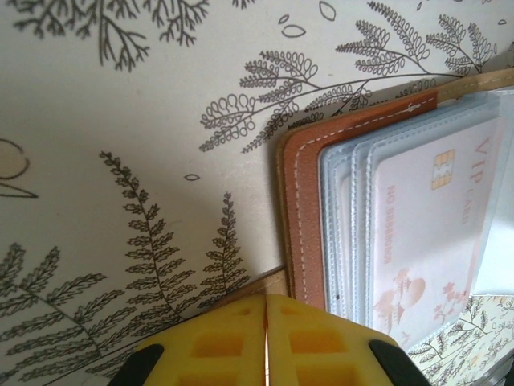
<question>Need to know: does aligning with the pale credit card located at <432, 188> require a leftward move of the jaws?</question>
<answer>nope</answer>
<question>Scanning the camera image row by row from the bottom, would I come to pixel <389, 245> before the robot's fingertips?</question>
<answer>Nope.</answer>
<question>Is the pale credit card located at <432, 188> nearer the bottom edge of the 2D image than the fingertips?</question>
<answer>Nope.</answer>
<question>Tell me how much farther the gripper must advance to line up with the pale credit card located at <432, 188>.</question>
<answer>Around 17 mm forward.</answer>
